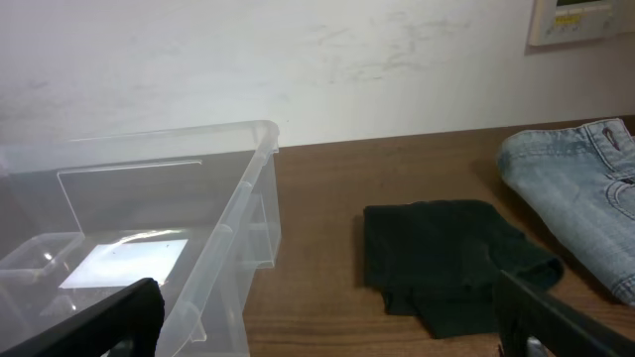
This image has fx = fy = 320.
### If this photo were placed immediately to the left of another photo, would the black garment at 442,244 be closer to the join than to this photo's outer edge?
Yes

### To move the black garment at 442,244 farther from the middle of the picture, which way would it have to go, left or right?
Right

